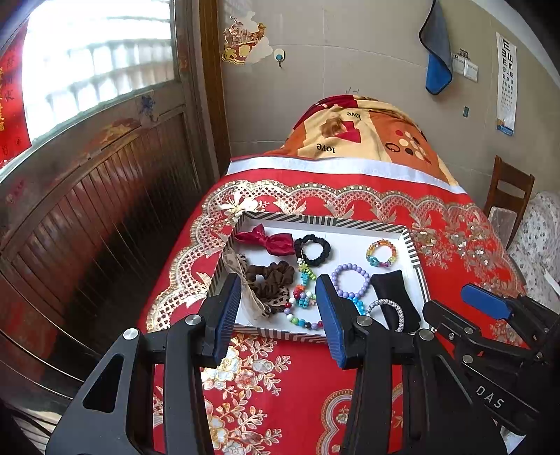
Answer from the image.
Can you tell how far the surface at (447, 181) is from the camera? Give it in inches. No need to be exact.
That's 20 in.
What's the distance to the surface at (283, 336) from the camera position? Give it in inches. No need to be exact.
Roughly 10 in.
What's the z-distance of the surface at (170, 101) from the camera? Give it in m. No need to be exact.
About 0.47 m.
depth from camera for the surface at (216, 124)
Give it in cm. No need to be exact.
Its depth is about 72 cm.
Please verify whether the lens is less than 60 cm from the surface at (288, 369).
yes
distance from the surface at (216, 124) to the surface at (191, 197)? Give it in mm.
I get 296 mm.
